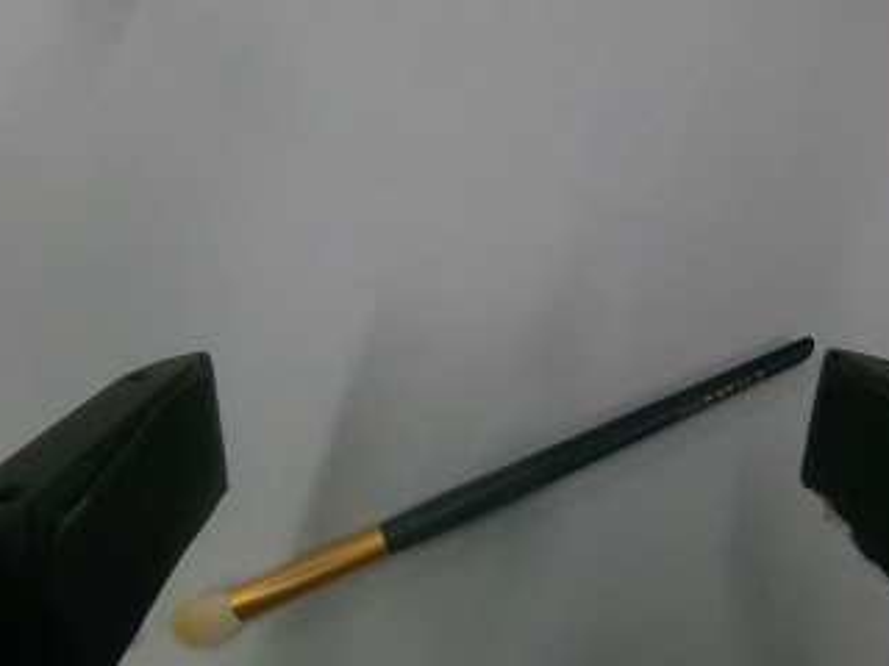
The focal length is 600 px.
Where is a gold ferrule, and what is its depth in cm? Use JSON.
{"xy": [356, 550], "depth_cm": 13.3}
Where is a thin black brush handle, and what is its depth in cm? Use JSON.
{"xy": [532, 473], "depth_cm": 13.6}
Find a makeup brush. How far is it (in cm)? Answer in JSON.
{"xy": [212, 614], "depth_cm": 13.5}
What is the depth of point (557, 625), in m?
0.135
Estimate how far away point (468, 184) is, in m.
0.155
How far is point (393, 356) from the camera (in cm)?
14.7
